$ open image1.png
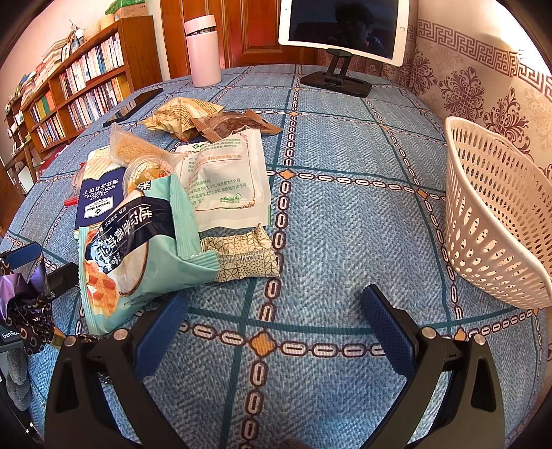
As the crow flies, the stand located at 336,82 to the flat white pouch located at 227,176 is 13.1 inches.
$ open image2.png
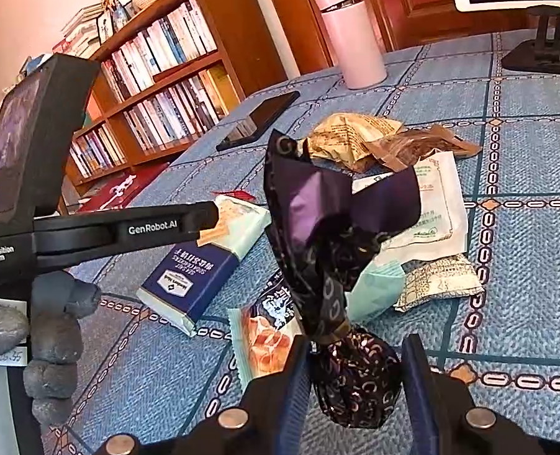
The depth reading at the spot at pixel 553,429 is 4.2 inches.
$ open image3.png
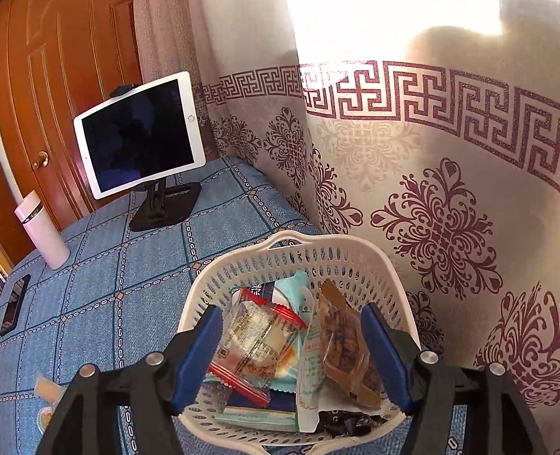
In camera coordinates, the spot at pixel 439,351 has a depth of 9.2 inches.
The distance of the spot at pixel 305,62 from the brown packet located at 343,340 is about 8.4 inches.
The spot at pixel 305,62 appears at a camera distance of 7.0 inches.
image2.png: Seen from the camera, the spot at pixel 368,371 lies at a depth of 4.2 inches.
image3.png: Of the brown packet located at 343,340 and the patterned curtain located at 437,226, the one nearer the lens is the brown packet.
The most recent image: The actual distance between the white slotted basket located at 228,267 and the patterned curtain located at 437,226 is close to 7.6 inches.
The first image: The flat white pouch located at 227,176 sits 5.6 inches from the camera.
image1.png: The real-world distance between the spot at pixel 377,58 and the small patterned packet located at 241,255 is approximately 15.7 inches.
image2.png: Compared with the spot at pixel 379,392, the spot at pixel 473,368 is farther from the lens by 1.6 inches.
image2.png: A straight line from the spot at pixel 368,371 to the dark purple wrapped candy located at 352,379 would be 0.2 inches long.
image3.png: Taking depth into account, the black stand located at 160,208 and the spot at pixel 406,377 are 17.8 inches apart.
